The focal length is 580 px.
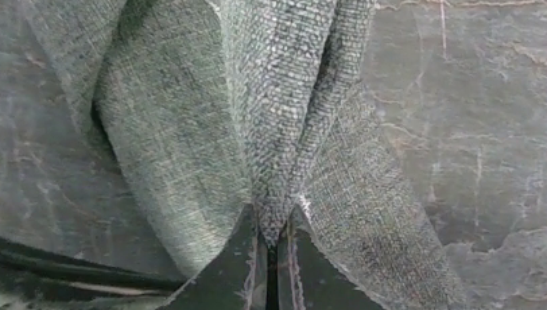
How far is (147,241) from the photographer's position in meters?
0.20

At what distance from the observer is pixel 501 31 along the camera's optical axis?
0.19m

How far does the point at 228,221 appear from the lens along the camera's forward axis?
196 mm

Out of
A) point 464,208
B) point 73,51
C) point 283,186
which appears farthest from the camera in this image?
point 464,208

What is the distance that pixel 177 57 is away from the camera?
18.9 centimetres

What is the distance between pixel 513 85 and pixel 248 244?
12.6 cm

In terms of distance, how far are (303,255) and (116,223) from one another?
0.370 ft

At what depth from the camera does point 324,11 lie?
126 mm

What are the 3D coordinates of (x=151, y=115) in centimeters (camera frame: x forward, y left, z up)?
(19.1, 4.0, 1.3)

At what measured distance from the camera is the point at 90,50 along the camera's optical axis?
0.18 m

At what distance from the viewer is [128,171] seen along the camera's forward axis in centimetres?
19.4

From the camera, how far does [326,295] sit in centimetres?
8.8

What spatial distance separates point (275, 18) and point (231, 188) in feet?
0.26

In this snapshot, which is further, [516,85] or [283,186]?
[516,85]

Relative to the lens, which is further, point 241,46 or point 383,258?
point 383,258

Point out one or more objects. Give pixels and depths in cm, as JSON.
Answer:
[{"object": "napkin", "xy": [252, 41], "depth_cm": 13.3}]

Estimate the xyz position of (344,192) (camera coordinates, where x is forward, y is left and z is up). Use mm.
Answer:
(186, -23, -12)

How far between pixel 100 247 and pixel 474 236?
13.0cm
